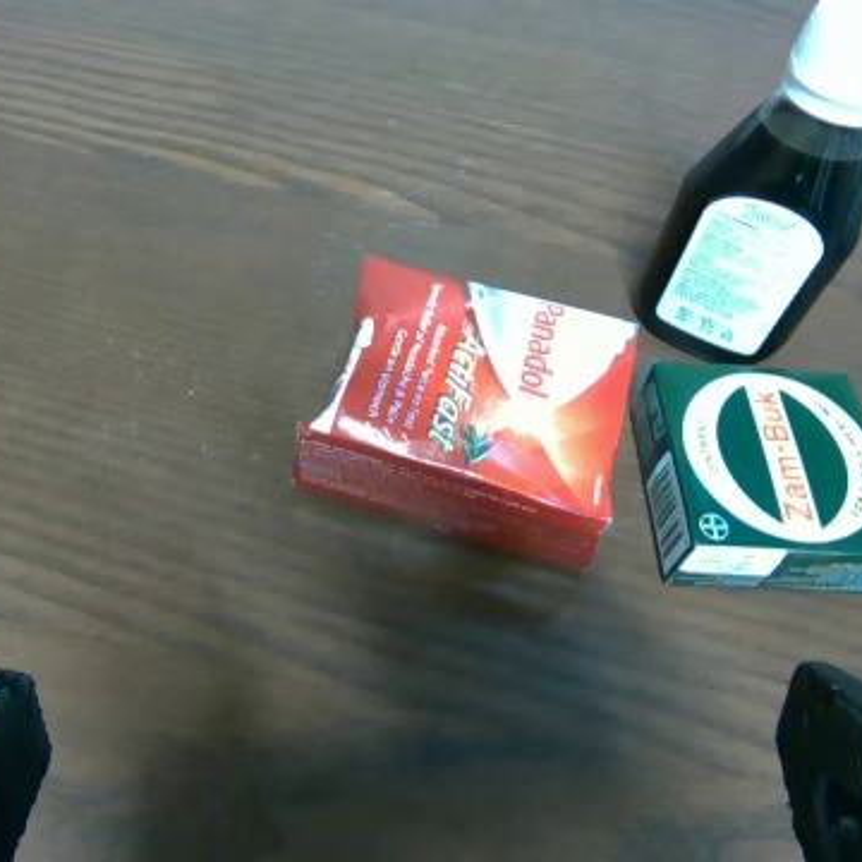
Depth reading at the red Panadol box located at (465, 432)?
Approx. 8.1 inches
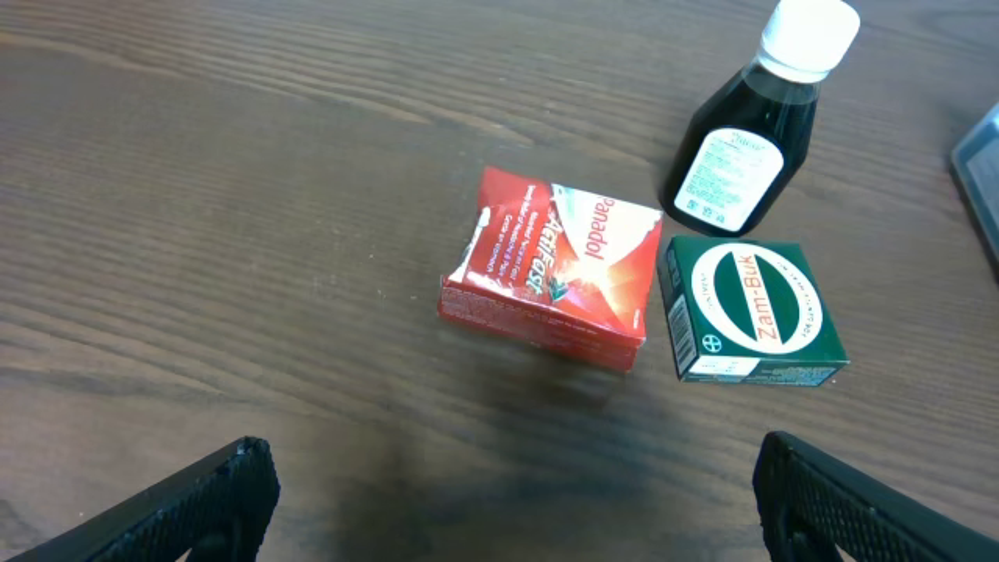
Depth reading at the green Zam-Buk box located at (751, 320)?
Approx. 8.3 inches
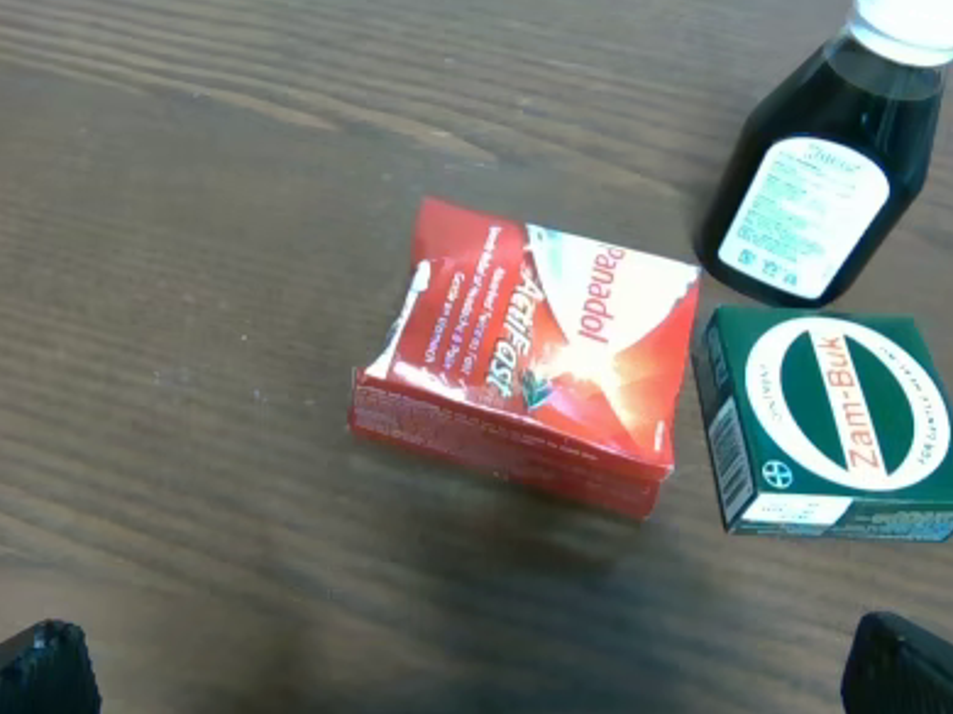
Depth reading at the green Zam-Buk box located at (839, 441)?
Approx. 8.3 inches
